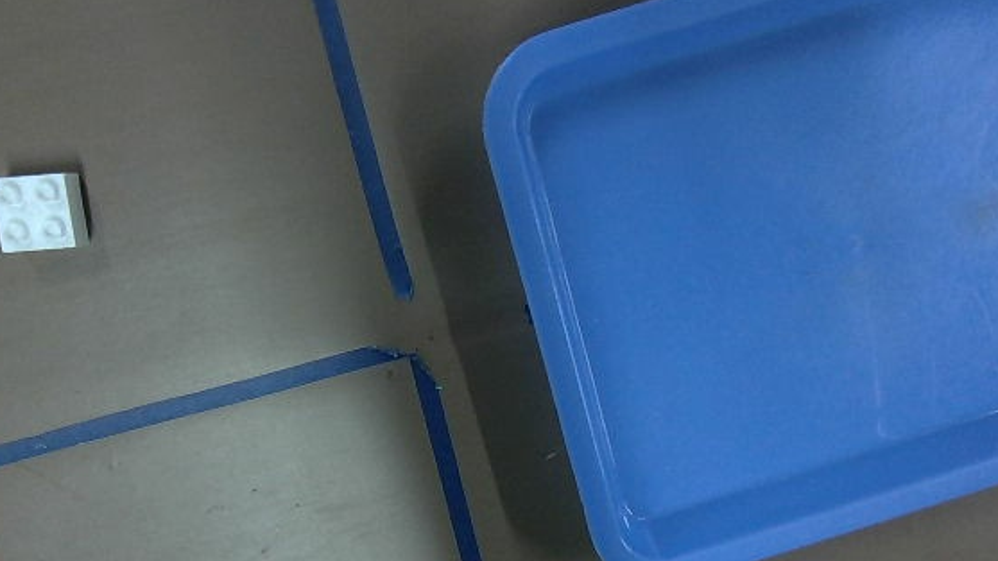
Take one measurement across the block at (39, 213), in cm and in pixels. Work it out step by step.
Real size: about 3.2 cm
Endpoints: (36, 176), (42, 249)
Size in pixels = sqrt((42 - 36)^2 + (249 - 176)^2) = 73 px
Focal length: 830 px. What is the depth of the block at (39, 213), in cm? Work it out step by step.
Distance = focal length * real size / size in pixels = 830 * 3.2 / 73 = 36.4 cm
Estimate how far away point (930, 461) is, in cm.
42.2
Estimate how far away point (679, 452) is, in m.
0.428
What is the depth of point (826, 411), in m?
0.428
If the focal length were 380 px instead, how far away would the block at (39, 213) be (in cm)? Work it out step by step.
Distance = focal length * real size / size in pixels = 380 * 3.2 / 73 = 16.7 cm
